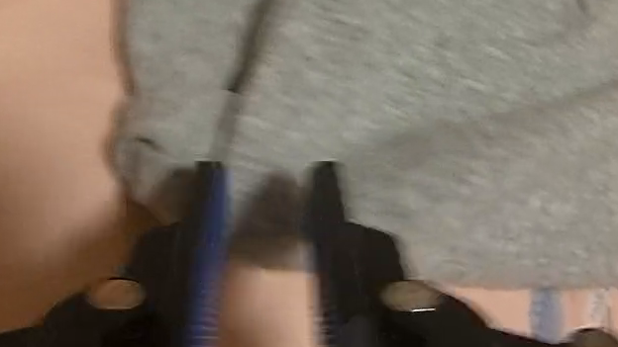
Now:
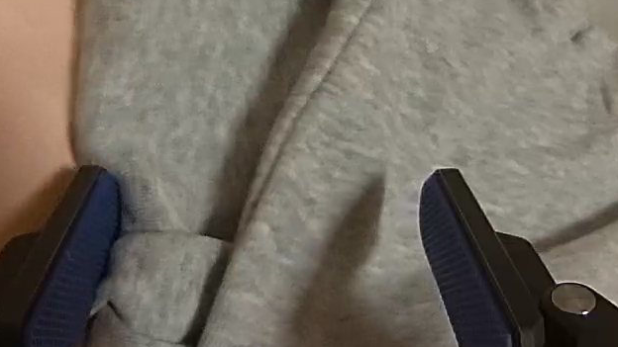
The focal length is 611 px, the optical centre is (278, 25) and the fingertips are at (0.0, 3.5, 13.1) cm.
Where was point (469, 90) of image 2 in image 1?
out of view
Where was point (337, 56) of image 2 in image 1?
out of view
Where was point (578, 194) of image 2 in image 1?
[557, 78]
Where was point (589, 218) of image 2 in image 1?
[568, 97]
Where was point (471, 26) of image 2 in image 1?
out of view
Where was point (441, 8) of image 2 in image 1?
out of view
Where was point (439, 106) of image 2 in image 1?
out of view
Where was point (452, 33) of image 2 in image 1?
out of view
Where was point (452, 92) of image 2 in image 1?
out of view
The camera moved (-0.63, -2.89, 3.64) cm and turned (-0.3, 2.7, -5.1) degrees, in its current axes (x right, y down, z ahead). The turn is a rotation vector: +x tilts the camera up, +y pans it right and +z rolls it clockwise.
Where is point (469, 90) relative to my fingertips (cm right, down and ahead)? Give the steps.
Match in image 1: out of view, so can't triangulate
Depth: about 16.4 cm
Right of the camera: about 5.3 cm
Down from the camera: about 1.8 cm
From the fingertips = (right, down, depth) - fingertips = (5.3, 1.8, 16.4) - (0.0, 3.5, 13.1) = (5.3, -1.7, 3.3) cm
Would the fingertips close on that exact spot? no
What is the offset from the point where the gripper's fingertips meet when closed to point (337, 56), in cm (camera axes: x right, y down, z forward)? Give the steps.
Match in image 1: out of view, so can't triangulate
Depth: about 13.9 cm
Right of the camera = (x - centre x) * depth / focal length = (337 - 278) * 13.9 / 611 = 1.3 cm
Down from the camera = (y - centre y) * depth / focal length = (56 - 25) * 13.9 / 611 = 0.7 cm
From the fingertips = (right, down, depth) - fingertips = (1.3, 0.7, 13.9) - (0.0, 3.5, 13.1) = (1.3, -2.8, 0.8) cm
Would the fingertips close on that exact spot? no
